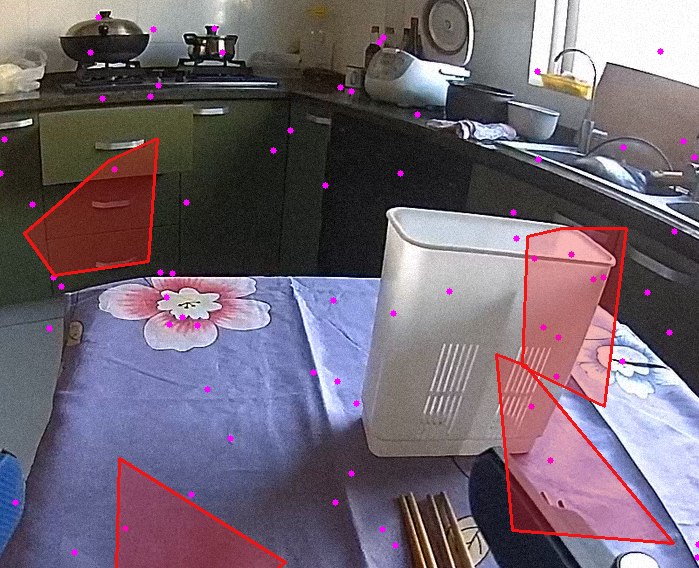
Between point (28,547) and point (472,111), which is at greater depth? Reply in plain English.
Of the two, point (28,547) and point (472,111), the farther is point (472,111).

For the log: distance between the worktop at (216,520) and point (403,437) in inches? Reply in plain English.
A straight line from the worktop at (216,520) to point (403,437) would be 5.3 inches long.

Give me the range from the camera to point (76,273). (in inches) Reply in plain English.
Looking through the camera, point (76,273) is about 66.3 inches away.

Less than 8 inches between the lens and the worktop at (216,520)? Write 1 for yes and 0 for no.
0

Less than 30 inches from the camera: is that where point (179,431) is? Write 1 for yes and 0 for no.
1

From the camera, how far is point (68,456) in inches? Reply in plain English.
Looking through the camera, point (68,456) is about 12.0 inches away.

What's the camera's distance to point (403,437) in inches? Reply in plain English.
The camera sees point (403,437) at a depth of 13.8 inches.

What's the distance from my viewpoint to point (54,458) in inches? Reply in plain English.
The camera sees point (54,458) at a depth of 11.8 inches.

